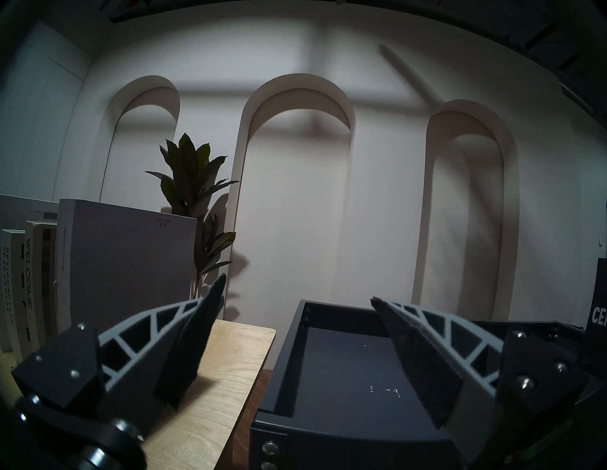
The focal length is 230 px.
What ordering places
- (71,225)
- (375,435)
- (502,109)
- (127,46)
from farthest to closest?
1. (127,46)
2. (502,109)
3. (71,225)
4. (375,435)

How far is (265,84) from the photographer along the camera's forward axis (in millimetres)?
1568

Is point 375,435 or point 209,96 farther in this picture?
point 209,96

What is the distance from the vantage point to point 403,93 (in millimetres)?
1501

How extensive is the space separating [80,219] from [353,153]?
153.7cm

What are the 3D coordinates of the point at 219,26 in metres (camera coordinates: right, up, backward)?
(-0.665, 1.732, -1.600)

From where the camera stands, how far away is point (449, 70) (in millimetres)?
1488

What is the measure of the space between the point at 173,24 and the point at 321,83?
149.8 cm

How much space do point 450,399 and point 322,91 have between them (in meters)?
2.009

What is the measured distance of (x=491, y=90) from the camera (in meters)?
1.462

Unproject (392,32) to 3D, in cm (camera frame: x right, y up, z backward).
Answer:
(72.3, 159.7, -152.1)

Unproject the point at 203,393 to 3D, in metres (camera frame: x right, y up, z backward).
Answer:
(-0.150, -0.245, -0.329)

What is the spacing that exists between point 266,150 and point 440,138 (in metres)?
1.357

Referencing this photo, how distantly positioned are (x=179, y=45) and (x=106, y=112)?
2.758ft

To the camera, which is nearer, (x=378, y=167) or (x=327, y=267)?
(x=378, y=167)

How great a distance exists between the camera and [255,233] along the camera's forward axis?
172.7 cm

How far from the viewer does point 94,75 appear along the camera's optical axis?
5.421 feet

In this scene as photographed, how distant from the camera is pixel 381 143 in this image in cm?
149.7

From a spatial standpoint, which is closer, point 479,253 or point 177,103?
point 479,253

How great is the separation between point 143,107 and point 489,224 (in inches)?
120.11

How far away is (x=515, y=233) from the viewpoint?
1441 mm

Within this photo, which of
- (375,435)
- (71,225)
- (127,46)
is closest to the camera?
(375,435)

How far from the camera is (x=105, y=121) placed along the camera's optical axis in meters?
1.665
